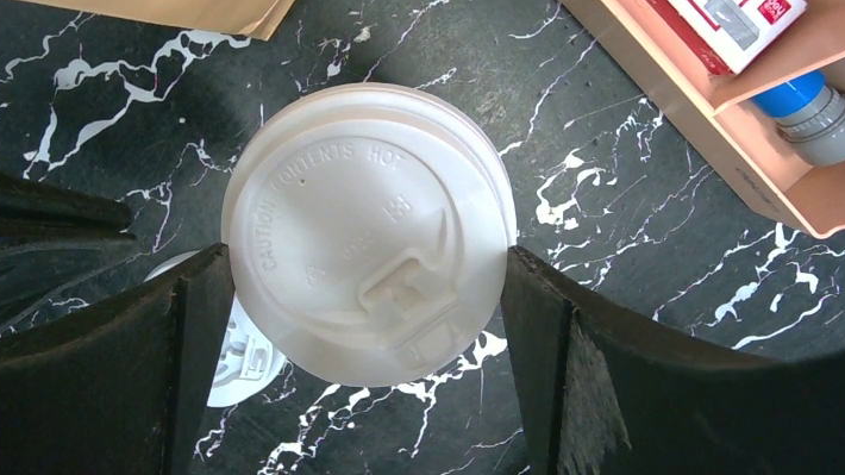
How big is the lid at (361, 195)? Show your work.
Real span ≈ 8.6 cm
Opposite edges: (334, 88), (410, 380)
Span in pixels = √((410 − 334)² + (380 − 88)²) = 302 px
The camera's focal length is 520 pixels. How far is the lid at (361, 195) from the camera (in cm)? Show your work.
Distance = focal length × real span / span in pixels = 520 × 8.6 / 302 = 14.8 cm
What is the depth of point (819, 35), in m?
0.20
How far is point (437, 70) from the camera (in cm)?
25.7
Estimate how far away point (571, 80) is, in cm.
25.8
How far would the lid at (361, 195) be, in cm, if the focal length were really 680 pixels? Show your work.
Distance = focal length × real span / span in pixels = 680 × 8.6 / 302 = 19.4 cm
